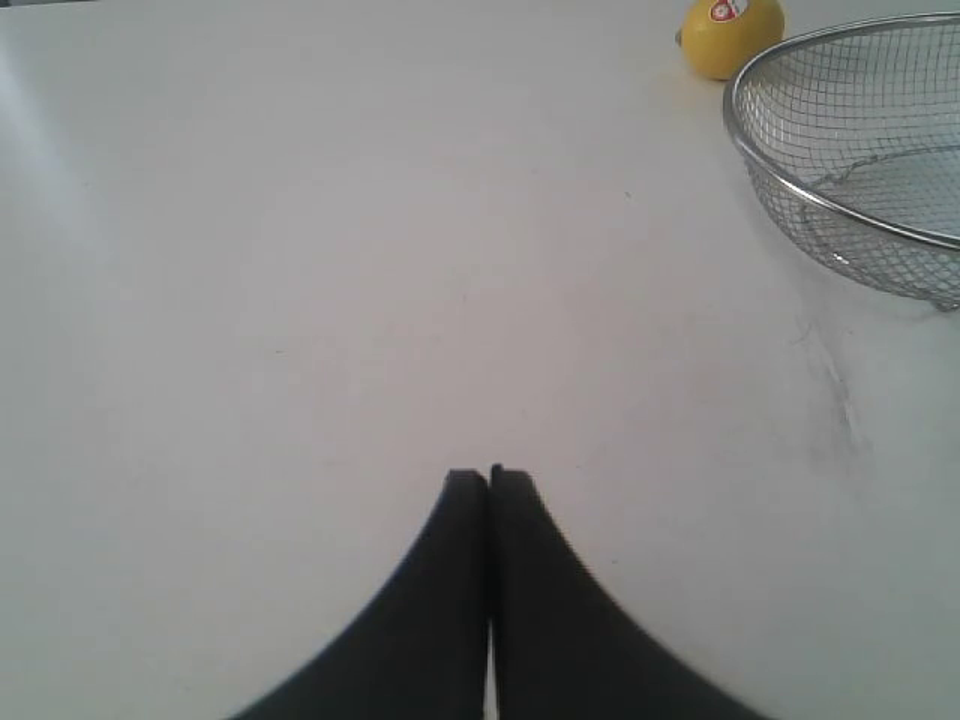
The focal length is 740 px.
- How far should the end effector advance along its axis to be level with the basket located at x=795, y=186 (centimetres)? A rough figure will do. Answer in JSON.
- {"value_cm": 20}
- how far should the hand go to the side and up or down to be in front of the lemon located at x=731, y=30
Answer in centimetres. A rough figure will do. Answer in JSON. Count right and up as positive.
- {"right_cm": 15, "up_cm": 8}
- The basket located at x=795, y=186, relative to the gripper: left side or right side? Answer in JSON.
- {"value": "right"}
- Would a 20 centimetres advance of the TCP along its approach vector fall short of the lemon located at x=731, y=30? Answer in JSON.
- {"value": true}
